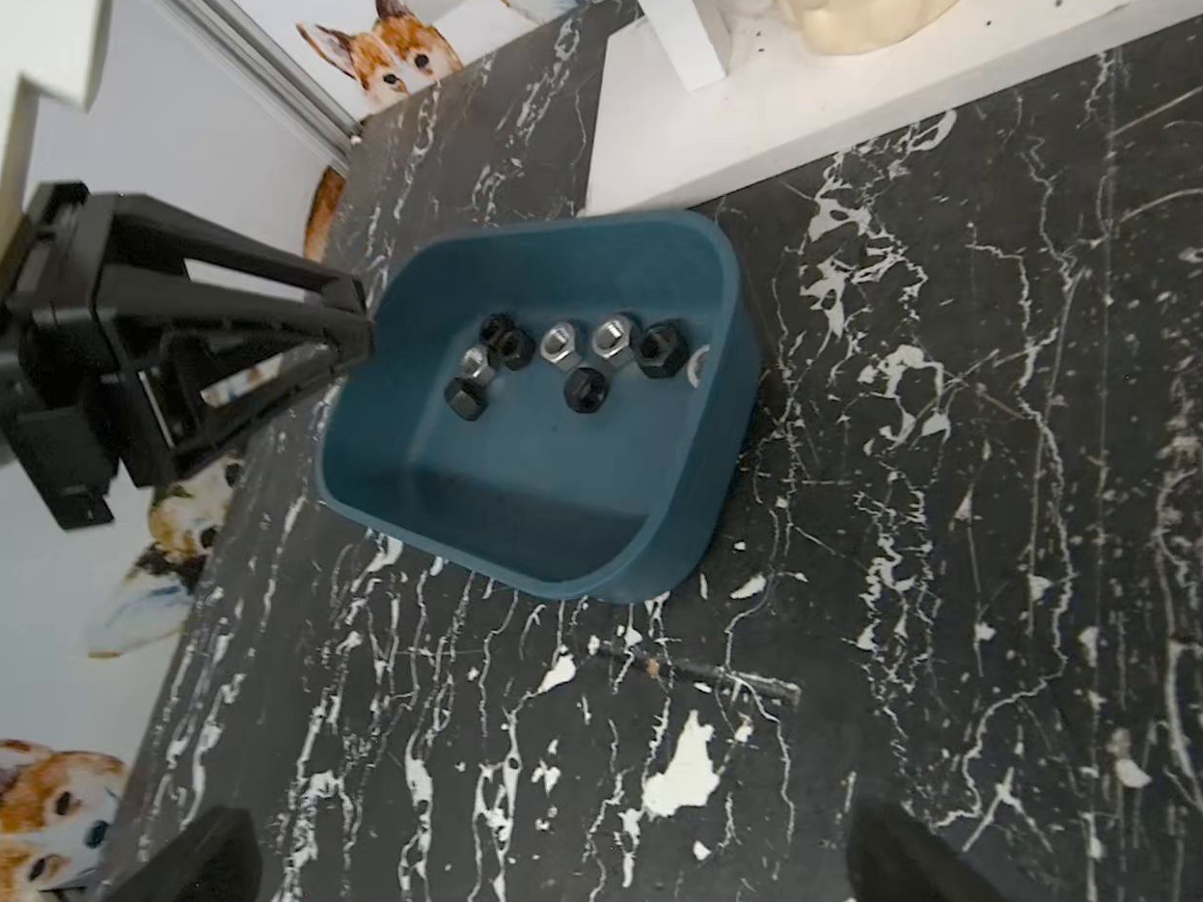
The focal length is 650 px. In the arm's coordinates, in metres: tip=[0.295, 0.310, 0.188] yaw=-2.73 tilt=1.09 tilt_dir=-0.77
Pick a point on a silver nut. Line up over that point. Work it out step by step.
Silver nut: pixel (559, 345)
Spot straight below the gripper: (859, 846)
Offset right in the picture ≈ -0.118 m
Offset up in the picture ≈ 0.245 m
Picture right, in the arm's axes = (cos(yaw), sin(yaw)) = (cos(-2.73), sin(-2.73)) = (-0.916, -0.400)
Picture up, in the arm's axes = (-sin(yaw), cos(yaw)) = (0.400, -0.916)
Move = offset right * picture right + offset up * picture up = -0.118 * (-0.916, -0.400) + 0.245 * (0.400, -0.916) = (0.206, -0.177) m
New position = tip + move = (0.295, 0.310) + (0.206, -0.177) = (0.501, 0.133) m
Distance to move = sqrt(0.206^2 + (-0.177)^2) = 0.272 m
Lined up to begin with (within 0.02 m)? 0.272 >= 0.02, so no
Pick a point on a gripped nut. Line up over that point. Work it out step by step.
Gripped nut: pixel (462, 394)
Spot straight below the gripper: (859, 846)
Offset right in the picture ≈ -0.177 m
Offset up in the picture ≈ 0.225 m
Picture right, in the arm's axes = (cos(yaw), sin(yaw)) = (cos(-2.73), sin(-2.73)) = (-0.916, -0.400)
Picture up, in the arm's axes = (-sin(yaw), cos(yaw)) = (0.400, -0.916)
Move = offset right * picture right + offset up * picture up = -0.177 * (-0.916, -0.400) + 0.225 * (0.400, -0.916) = (0.252, -0.135) m
New position = tip + move = (0.295, 0.310) + (0.252, -0.135) = (0.547, 0.175) m
Distance to move = sqrt(0.252^2 + (-0.135)^2) = 0.286 m
Lined up to begin with (within 0.02 m)? 0.286 >= 0.02, so no
